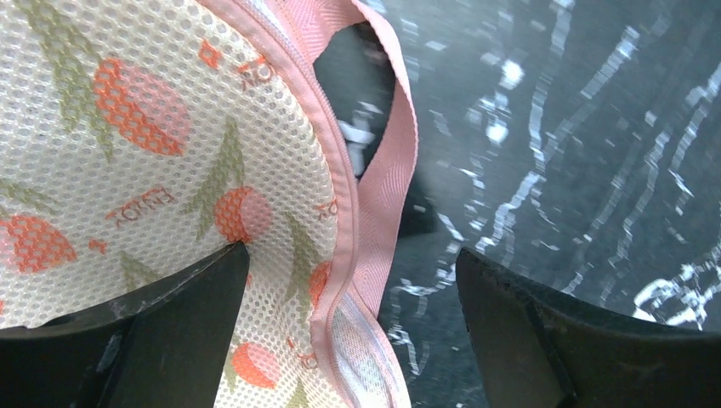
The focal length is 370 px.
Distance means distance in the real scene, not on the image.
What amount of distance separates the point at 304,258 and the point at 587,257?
0.470ft

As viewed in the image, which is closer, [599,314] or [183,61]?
[599,314]

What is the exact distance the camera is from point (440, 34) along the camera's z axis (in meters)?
0.125

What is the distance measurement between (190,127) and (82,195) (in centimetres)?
4.5

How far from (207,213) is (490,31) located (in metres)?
0.119

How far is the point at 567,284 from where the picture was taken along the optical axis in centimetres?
19.0

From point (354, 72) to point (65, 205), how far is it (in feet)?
0.357

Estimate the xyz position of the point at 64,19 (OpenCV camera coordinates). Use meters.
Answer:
(-0.084, -0.054, 0.105)

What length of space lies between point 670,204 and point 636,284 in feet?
0.160

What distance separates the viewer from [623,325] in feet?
0.231

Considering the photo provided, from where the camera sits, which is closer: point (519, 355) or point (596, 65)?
point (519, 355)

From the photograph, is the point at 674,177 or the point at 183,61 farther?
the point at 674,177

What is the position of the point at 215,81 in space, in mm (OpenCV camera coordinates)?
(-43, -39, 113)

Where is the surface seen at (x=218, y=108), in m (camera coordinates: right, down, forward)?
(-0.043, -0.032, 0.117)

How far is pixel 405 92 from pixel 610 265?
5.82 inches

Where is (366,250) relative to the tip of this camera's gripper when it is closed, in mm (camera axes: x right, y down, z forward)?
(7, -1, 6)

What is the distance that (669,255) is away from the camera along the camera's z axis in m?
0.192

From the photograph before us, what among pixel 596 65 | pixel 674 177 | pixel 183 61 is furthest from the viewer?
pixel 674 177

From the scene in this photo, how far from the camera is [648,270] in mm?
195

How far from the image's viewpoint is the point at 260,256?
14.2cm

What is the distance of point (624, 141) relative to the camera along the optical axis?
0.512 feet

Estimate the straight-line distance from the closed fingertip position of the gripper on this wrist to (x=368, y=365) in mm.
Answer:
59

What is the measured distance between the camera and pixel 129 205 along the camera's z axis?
12.8 centimetres

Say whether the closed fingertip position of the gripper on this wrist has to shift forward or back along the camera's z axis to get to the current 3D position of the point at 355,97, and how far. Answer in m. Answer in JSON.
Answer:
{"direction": "back", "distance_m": 0.018}

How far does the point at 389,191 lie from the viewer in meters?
0.145

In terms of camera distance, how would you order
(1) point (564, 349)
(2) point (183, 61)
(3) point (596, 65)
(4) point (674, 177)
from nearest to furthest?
(1) point (564, 349) < (2) point (183, 61) < (3) point (596, 65) < (4) point (674, 177)

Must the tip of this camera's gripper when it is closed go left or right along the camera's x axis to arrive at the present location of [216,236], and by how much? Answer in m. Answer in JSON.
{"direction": "left", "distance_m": 0.049}
